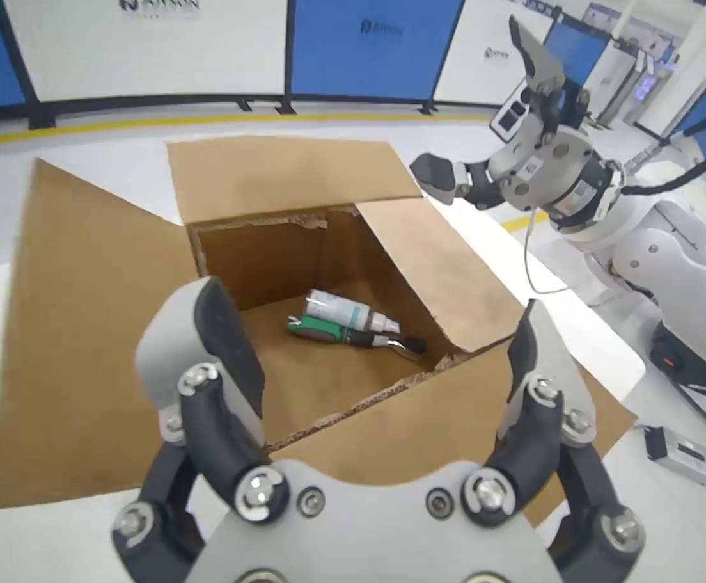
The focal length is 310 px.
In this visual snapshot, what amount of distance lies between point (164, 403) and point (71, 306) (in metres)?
0.123

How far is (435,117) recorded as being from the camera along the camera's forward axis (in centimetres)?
305.2

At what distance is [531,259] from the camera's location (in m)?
0.658

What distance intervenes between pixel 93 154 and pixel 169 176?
17.35 inches

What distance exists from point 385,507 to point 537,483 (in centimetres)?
3.3

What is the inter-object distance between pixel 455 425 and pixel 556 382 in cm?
16.0

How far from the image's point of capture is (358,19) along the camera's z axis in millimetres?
2150

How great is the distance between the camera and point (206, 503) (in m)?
0.306

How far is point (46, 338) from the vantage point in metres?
0.140

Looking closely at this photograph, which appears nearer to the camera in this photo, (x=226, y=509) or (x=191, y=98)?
(x=226, y=509)

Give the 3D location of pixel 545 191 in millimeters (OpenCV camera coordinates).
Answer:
(160, -84, 240)

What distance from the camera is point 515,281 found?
0.605m

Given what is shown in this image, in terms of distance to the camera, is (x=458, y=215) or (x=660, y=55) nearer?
(x=458, y=215)

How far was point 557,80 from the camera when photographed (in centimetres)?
19.0

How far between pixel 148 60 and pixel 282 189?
2235 millimetres

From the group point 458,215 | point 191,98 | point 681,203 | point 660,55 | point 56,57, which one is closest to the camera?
point 681,203

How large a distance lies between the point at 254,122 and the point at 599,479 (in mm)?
2611

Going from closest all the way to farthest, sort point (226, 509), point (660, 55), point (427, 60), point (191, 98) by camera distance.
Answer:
point (226, 509), point (191, 98), point (427, 60), point (660, 55)

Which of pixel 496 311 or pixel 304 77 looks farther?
pixel 304 77

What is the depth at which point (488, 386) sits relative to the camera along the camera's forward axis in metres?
0.251

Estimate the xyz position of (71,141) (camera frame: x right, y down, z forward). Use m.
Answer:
(-1.565, -0.826, 1.677)

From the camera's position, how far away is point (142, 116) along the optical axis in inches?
77.26

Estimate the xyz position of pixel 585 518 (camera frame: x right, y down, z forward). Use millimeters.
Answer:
(51, 50, 60)
